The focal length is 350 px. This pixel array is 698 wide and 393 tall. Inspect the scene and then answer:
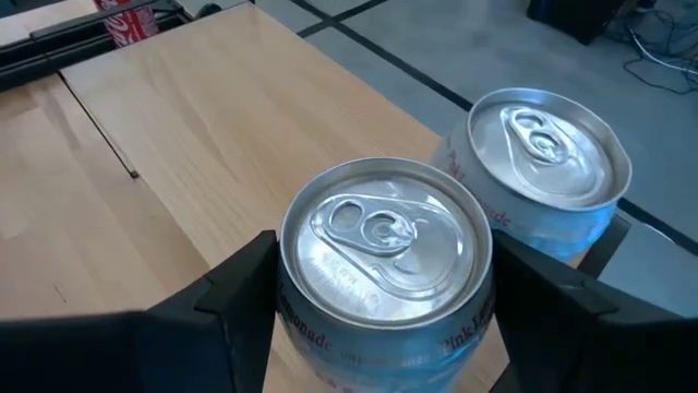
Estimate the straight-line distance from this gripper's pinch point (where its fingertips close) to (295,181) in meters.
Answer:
0.153

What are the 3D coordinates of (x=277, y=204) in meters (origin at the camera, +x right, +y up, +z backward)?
(-0.047, -0.005, -0.240)

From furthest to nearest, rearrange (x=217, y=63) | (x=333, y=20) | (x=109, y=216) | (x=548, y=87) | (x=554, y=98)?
1. (x=333, y=20)
2. (x=548, y=87)
3. (x=109, y=216)
4. (x=217, y=63)
5. (x=554, y=98)

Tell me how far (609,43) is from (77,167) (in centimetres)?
278.6

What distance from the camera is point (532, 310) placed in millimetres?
83

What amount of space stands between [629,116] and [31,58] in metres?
2.336

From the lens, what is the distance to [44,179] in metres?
0.413

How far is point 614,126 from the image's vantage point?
1.765 metres

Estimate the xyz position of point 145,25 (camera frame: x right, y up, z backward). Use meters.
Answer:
(-0.277, 0.235, -0.482)

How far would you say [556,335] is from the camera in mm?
75

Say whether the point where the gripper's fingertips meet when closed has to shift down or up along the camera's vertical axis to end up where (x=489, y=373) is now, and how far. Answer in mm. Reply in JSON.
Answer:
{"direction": "down", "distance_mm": 138}

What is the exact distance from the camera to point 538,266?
83 mm

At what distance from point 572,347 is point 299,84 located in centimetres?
28.6

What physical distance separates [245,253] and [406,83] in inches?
70.58

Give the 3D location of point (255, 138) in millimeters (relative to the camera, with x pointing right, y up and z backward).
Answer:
(-70, 46, -273)

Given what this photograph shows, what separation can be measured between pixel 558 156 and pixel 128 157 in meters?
0.268

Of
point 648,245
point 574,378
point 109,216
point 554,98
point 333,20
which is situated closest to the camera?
point 574,378

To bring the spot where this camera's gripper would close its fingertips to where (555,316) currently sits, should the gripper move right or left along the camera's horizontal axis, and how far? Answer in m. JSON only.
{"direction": "right", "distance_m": 0.034}

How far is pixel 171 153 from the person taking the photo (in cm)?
26.0

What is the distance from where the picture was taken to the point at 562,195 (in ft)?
0.351

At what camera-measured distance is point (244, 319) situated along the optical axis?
78 millimetres

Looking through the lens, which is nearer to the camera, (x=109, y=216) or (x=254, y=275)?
(x=254, y=275)

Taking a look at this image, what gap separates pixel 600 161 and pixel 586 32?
8.499ft

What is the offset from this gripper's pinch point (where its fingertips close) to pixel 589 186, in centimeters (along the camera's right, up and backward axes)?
(6.5, 2.2, 0.0)

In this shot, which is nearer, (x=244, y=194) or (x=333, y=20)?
(x=244, y=194)

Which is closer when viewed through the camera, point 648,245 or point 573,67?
point 648,245

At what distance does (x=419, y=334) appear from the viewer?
79 millimetres
